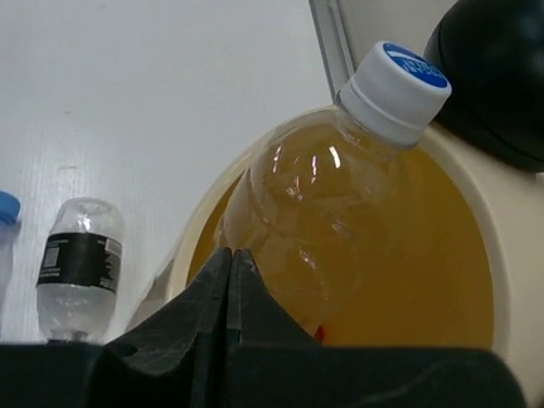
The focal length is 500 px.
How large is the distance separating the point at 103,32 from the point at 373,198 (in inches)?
19.02

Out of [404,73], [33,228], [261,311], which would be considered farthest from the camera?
[33,228]

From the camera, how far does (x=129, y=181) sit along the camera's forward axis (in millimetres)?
489

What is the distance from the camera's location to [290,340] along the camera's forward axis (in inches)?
3.16

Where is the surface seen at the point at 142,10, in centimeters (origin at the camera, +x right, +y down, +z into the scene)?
(-15.7, -23.4, 58.7)

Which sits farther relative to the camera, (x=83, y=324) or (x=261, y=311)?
(x=83, y=324)

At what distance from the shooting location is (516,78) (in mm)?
164

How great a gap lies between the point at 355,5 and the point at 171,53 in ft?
0.932

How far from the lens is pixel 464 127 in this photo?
177 millimetres

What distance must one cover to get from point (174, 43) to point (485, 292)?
0.512m

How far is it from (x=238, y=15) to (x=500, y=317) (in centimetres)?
58.0

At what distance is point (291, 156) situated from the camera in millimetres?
179

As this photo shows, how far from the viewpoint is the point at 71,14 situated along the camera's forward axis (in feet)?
1.796

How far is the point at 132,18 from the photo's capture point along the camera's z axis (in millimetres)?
577

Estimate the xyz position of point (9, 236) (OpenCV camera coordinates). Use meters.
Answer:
(-0.232, 0.028, 0.426)

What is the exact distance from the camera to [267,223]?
18.2 centimetres

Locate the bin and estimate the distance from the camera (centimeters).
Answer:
(543,263), 16.2 centimeters

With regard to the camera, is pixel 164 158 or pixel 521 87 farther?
pixel 164 158
